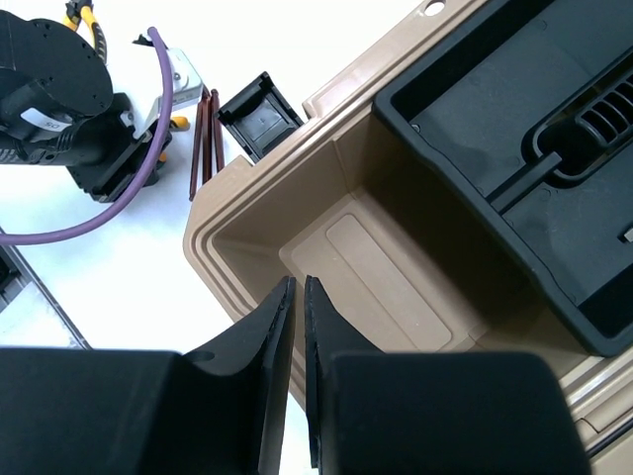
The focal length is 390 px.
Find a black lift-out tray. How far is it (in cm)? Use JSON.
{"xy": [515, 108], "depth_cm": 27.1}
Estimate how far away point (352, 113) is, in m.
0.246
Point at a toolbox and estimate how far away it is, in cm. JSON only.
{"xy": [343, 205], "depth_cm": 40.8}
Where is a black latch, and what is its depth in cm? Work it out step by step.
Location: (258, 116)
Edge pixels: (235, 137), (283, 98)
Apparent size = sqrt((283 - 235)**2 + (137 - 98)**2) = 62 px
True size ~ 4.6 cm
Distance = focal length * true size / apparent size = 390 * 4.6 / 62 = 28.9 cm
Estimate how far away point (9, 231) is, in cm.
47.4
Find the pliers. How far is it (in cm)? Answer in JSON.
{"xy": [77, 14], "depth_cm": 47.9}
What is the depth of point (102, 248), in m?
0.452
